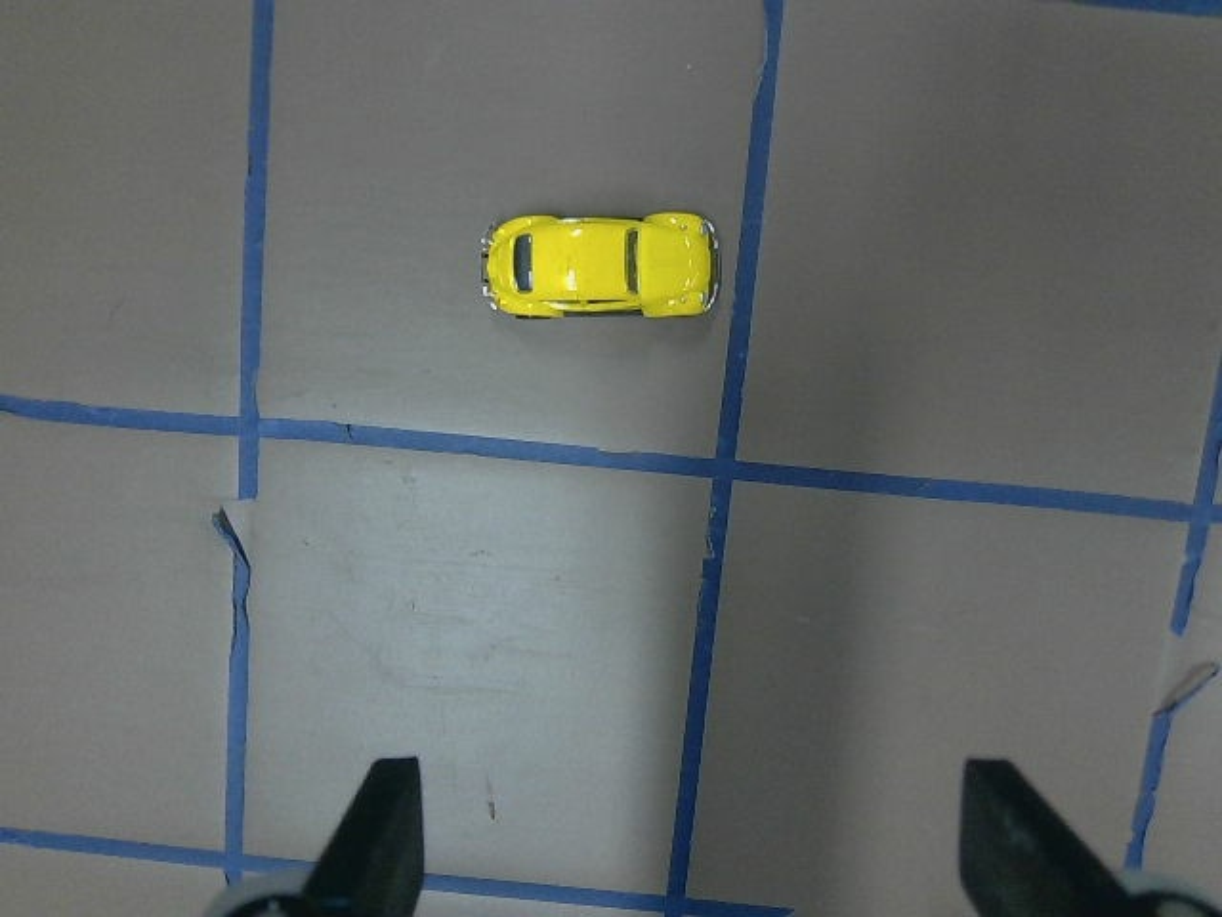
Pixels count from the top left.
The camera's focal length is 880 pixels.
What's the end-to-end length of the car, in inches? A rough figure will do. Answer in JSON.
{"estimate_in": 4}

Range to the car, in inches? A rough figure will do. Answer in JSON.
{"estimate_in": 16}

